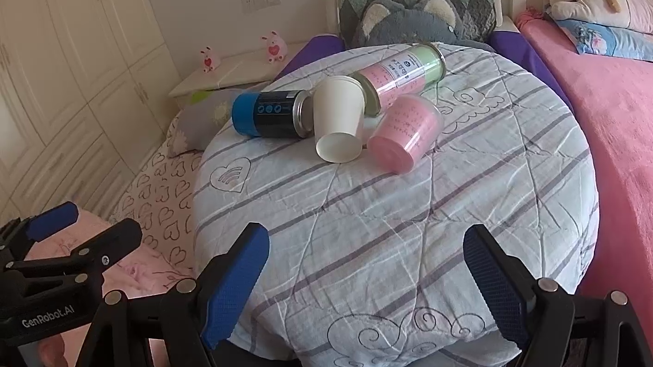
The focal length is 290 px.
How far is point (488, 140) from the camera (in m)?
0.313
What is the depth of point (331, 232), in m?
0.258
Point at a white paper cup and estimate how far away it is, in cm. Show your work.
Position in the image: (337, 95)
Edge pixels: (313, 119), (363, 119)
Size in the image = 363 - 313 = 50 px
True size ≈ 5.7 cm
Depth = focal length · true size / size in the image = 290 · 5.7 / 50 = 33.1 cm
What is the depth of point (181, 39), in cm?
159.1
